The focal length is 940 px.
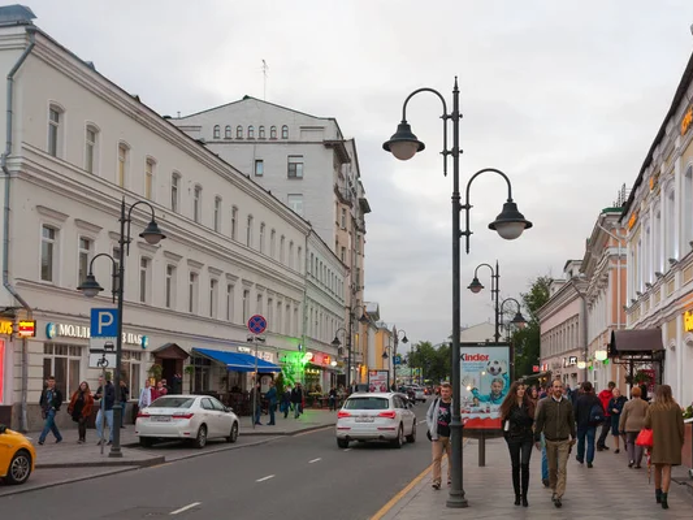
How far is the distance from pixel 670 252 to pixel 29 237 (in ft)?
56.7

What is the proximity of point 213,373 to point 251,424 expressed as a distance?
6522mm

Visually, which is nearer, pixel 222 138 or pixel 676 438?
pixel 676 438

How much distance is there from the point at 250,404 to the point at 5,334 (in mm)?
20007

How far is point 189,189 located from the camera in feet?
128

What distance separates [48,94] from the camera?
27345 mm

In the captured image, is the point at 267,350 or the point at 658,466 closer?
the point at 658,466

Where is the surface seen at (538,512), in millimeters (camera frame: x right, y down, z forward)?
(2550, 3352, 12486)

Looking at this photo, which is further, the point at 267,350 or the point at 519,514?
the point at 267,350

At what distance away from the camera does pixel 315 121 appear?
238 feet

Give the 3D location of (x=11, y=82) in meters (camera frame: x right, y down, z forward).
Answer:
(-9.24, -4.89, 25.89)

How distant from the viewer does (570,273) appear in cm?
7788

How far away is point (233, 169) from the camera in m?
44.2

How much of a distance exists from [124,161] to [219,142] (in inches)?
1515

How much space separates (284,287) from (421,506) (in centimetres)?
4317

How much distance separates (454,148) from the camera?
1375 cm

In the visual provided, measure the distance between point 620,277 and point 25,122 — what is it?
26579 mm

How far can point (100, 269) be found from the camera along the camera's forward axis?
102ft

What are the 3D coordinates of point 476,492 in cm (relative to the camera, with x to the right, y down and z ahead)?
(205, 367, 1488)

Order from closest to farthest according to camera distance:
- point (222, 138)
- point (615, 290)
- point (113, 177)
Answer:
point (113, 177), point (615, 290), point (222, 138)

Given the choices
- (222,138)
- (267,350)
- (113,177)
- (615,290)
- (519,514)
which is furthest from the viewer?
(222,138)

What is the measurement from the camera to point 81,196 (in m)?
29.3

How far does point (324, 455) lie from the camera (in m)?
23.1
